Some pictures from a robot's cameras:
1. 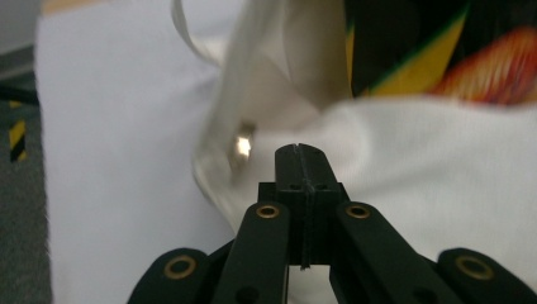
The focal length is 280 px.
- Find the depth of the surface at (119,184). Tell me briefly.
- Depth: 0.177 metres.
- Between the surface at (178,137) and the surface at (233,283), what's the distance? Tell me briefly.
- Roughly 0.157 metres.
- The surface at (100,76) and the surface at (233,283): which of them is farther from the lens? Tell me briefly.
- I'd go with the surface at (100,76).
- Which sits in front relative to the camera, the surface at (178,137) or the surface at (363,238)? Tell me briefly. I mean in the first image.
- The nearer one is the surface at (363,238).
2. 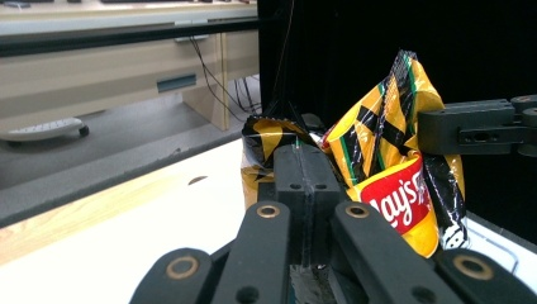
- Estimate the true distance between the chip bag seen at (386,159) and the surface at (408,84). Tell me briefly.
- 0.044 metres or so.
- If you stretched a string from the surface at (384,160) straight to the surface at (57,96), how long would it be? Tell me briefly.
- roughly 1.380 metres
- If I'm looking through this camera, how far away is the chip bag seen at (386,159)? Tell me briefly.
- Roughly 0.162 metres.
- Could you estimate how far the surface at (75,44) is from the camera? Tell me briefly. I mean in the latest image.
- It's 0.824 metres away.
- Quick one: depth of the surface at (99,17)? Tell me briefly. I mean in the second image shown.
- Somewhere near 1.058 metres.
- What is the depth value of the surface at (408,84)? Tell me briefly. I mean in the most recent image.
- About 0.148 metres from the camera.
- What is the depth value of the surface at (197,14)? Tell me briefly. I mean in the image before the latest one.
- About 0.272 metres from the camera.
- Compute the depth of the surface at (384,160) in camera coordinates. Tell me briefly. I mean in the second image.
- The camera is 0.163 metres from the surface at (384,160).
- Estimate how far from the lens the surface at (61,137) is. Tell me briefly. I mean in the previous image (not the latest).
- Somewhere near 0.200 metres.
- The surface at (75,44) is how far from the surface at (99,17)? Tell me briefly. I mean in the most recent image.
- roughly 0.317 metres
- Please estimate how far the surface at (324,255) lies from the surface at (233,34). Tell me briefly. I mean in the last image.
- Roughly 1.590 metres in a straight line.
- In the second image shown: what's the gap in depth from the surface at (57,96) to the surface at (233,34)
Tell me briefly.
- I'd say 0.372 metres.
